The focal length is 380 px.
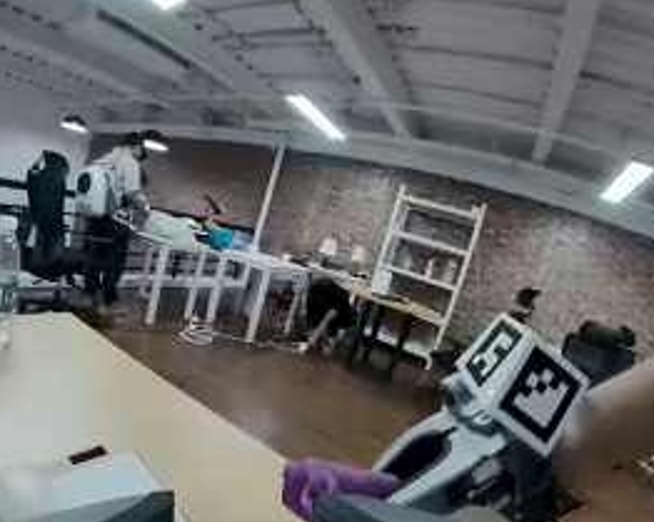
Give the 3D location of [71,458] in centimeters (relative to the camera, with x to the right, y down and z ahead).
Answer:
(-22.4, 17.5, 25.5)

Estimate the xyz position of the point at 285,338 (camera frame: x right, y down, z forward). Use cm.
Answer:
(-44.2, 85.5, 410.9)

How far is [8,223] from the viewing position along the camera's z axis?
1.620 feet

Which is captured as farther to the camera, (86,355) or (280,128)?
(280,128)

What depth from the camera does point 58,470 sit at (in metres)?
0.23

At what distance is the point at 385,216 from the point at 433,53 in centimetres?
220.0

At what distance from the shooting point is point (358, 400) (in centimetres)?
305.2

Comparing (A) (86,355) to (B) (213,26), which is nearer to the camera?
(A) (86,355)

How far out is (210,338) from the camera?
10.888ft

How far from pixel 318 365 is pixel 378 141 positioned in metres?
3.15

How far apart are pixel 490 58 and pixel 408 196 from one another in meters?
2.12

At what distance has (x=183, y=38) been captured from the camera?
11.376ft

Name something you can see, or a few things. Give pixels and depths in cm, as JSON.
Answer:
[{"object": "phone", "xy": [81, 485], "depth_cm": 23.7}]

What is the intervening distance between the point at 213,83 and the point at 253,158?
1.25 metres

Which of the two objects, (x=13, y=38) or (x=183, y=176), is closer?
(x=13, y=38)

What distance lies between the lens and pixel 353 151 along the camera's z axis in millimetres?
5306

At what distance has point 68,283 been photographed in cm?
248.2

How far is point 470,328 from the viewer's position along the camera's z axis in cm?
472.1
